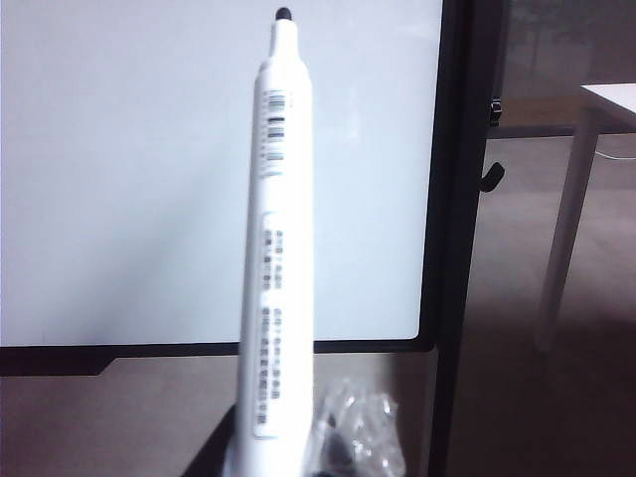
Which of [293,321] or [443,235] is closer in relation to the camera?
[293,321]

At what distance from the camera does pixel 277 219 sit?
97 mm

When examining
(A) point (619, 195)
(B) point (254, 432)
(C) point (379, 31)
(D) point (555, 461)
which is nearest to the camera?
(B) point (254, 432)

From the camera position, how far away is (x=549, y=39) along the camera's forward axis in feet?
9.231

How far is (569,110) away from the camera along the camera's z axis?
3.031 metres

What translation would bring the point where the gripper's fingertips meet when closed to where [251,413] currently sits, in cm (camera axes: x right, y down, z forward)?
(-0.4, -0.5, -1.3)

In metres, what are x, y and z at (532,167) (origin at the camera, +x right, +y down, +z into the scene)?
(1.217, -0.407, 2.652)

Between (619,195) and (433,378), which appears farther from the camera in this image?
(619,195)

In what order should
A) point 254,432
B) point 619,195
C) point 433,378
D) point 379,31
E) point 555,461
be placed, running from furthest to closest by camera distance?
point 619,195 → point 555,461 → point 433,378 → point 379,31 → point 254,432

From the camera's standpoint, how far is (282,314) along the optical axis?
0.089 meters

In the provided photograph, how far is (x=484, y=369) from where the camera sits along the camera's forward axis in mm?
1312

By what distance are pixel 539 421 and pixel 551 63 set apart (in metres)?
2.513

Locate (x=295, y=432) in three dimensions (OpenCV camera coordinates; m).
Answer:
(-0.005, 0.035, 0.081)

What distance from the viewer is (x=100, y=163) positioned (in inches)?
14.57

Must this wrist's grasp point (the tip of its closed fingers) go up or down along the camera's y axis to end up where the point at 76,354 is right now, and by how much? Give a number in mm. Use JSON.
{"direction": "down", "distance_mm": 82}

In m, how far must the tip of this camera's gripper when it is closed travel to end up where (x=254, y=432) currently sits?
0.015

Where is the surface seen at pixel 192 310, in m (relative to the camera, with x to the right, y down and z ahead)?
(-0.127, 0.071, 0.439)

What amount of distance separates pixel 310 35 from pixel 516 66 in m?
3.016

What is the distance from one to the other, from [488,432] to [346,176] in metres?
1.008

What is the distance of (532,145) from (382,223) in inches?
117.48

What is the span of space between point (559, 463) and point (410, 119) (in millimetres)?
1044

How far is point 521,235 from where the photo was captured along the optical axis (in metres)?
1.959

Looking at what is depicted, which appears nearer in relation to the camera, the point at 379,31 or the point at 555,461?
the point at 379,31

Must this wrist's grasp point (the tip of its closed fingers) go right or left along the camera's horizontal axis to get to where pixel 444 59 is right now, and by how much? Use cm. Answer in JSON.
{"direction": "right", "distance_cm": 9.5}

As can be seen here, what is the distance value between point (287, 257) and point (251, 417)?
3.1cm

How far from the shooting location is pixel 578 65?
2891 millimetres

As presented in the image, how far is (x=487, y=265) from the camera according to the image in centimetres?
177.1
